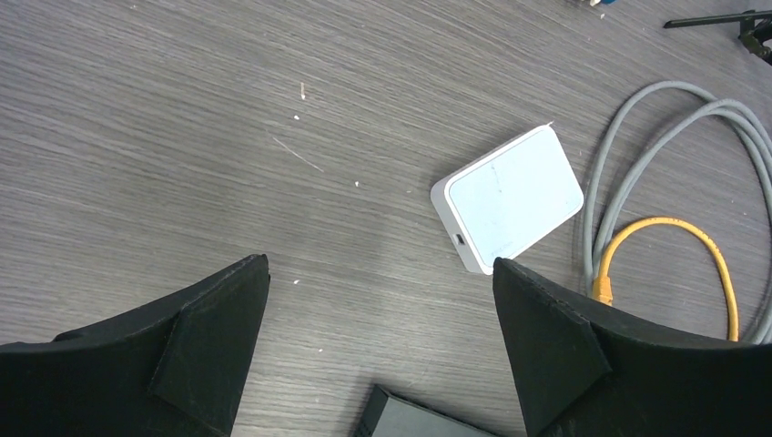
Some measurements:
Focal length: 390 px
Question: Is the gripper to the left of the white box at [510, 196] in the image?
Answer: Yes

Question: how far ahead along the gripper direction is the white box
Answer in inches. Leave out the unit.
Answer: 4.1

